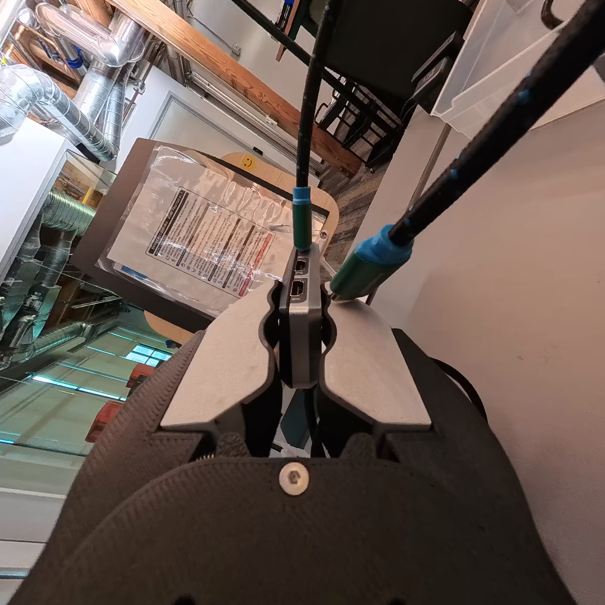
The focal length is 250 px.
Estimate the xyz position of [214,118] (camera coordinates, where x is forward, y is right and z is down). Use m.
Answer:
(3.572, -1.244, -2.583)

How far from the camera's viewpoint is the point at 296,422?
1.661 ft

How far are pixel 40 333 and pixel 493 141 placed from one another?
5.719m

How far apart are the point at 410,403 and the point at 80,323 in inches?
258.54

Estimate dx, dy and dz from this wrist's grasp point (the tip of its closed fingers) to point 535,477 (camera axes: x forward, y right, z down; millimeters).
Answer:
(49, 177, 142)

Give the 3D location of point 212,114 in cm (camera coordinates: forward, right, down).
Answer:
(356.4, -126.8, -263.5)

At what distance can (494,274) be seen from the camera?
11.34 inches

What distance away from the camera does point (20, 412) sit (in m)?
3.453

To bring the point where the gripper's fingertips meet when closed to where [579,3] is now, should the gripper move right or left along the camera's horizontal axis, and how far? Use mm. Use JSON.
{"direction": "right", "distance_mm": 365}

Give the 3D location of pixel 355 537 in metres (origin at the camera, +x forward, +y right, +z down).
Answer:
(0.043, 0.009, 0.040)

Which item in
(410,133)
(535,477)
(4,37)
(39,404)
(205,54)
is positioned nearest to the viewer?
(535,477)

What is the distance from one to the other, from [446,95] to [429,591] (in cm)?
50.0

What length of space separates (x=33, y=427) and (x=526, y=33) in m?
5.288

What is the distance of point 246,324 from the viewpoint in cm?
9.7

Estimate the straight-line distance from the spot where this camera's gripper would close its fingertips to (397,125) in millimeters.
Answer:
2784

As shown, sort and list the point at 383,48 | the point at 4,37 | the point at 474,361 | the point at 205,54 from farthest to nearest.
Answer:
the point at 205,54 > the point at 4,37 > the point at 383,48 > the point at 474,361

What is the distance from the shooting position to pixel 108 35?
92.08 inches

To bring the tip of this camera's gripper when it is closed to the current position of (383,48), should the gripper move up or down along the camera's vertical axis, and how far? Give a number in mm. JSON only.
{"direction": "up", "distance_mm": 772}

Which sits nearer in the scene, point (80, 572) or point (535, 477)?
point (80, 572)

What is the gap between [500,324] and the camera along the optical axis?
26.0 cm

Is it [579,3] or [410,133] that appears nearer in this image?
[579,3]

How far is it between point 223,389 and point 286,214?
401 millimetres

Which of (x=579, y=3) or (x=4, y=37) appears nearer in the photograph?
(x=579, y=3)

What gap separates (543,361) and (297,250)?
9.31 inches

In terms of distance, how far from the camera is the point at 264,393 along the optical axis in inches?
2.78

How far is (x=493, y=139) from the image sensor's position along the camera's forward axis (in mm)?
47

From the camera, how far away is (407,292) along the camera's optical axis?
15.55 inches
